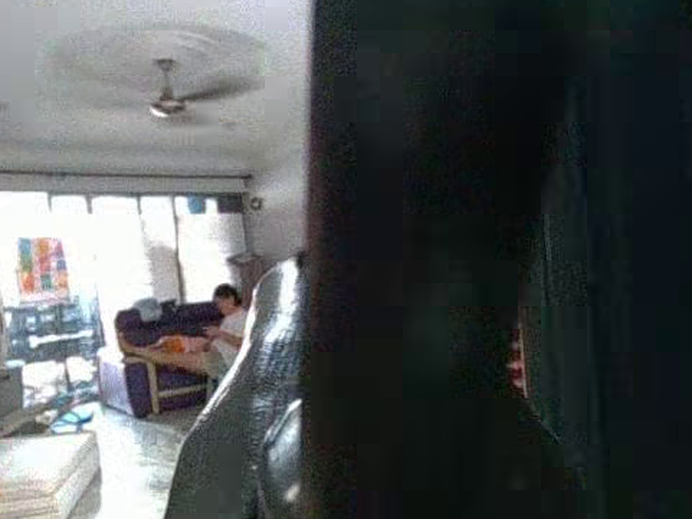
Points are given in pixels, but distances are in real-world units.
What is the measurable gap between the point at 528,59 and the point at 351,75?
0.021m

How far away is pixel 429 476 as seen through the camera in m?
0.081

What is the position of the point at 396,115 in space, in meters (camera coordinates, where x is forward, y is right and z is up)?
(0.071, 0.006, 0.017)

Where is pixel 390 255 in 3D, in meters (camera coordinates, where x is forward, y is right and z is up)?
(0.075, 0.006, 0.000)

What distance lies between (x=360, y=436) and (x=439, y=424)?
1.1 cm

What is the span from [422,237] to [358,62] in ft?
0.074

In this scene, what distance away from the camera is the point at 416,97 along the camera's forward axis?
0.230 ft

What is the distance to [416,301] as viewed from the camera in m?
0.076

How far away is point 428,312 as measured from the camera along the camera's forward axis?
7.6 centimetres

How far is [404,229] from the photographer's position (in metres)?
0.074

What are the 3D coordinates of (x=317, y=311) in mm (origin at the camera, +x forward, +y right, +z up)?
(79, -4, -7)

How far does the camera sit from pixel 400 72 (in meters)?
0.070

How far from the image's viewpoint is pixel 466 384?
79mm

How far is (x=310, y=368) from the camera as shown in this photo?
8.1cm

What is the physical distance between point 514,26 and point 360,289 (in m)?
0.036

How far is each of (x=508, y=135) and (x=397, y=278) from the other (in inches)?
0.86

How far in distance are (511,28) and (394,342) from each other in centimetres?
4.0

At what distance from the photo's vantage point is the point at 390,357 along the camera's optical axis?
77 mm
